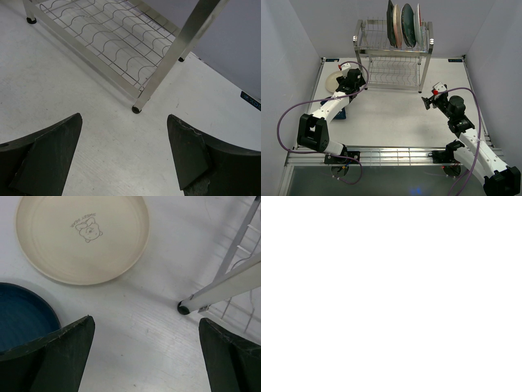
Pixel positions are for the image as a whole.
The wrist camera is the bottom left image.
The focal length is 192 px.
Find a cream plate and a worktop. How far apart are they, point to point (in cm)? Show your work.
Cream plate: at (82, 229), depth ≈ 30.4 cm
Worktop: at (141, 376), depth ≈ 28.4 cm
Offset in the image plane ≈ 24.5 cm
Depth offset = 30.4 - 28.4 = 2.0 cm
Total distance = sqrt(offset in the image plane^2 + depth offset^2) = sqrt(24.5^2 + 2.0^2) = 24.6 cm
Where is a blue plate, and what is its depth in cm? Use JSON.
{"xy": [22, 312], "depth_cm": 26.9}
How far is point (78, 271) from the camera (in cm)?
29.5
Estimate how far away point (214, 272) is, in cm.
32.4
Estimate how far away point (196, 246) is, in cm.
32.8
